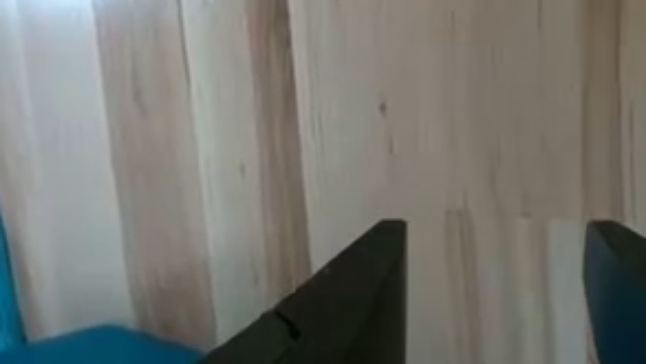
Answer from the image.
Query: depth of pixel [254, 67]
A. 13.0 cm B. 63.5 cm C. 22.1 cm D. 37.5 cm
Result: C
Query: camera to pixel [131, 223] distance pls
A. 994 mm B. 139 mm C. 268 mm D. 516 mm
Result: C
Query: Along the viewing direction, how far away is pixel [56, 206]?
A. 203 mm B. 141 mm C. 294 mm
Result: C
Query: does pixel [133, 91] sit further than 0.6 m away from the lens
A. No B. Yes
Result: A
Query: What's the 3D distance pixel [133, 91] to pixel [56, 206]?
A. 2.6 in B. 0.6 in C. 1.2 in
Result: A
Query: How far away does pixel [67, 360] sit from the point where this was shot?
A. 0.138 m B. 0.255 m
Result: B
